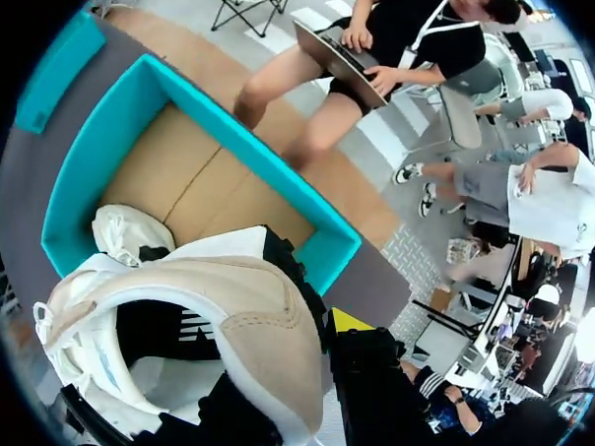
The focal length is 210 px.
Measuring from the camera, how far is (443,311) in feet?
4.398

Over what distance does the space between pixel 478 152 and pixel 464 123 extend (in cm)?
122.2

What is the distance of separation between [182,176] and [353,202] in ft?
3.553

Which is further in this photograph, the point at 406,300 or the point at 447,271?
the point at 447,271

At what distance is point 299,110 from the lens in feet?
3.633

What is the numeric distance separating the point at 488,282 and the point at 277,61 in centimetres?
285.6

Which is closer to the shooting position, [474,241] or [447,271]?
[474,241]

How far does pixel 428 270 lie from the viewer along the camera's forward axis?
1.487 metres

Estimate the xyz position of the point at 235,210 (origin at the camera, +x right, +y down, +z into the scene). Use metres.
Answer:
(-0.097, -0.021, 0.317)

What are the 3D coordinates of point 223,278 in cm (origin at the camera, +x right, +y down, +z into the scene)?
(-2.8, 2.0, 7.3)

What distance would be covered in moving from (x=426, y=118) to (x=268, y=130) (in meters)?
1.332

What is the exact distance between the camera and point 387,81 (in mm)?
530

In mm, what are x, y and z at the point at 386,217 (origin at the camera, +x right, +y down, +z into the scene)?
(599, -44, 1310)

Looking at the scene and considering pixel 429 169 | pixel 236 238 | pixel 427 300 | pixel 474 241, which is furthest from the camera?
pixel 427 300

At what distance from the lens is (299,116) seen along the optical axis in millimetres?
1109

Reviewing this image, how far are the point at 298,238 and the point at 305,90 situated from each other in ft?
3.747

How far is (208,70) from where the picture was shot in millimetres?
893

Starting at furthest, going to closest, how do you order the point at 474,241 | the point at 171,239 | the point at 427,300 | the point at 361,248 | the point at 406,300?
the point at 427,300, the point at 474,241, the point at 406,300, the point at 361,248, the point at 171,239

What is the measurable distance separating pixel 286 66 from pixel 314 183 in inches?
28.47

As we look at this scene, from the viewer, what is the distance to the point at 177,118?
27.4 cm

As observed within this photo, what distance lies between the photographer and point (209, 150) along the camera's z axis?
0.971 feet

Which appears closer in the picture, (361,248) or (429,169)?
(361,248)

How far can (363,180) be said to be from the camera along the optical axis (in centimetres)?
124.2
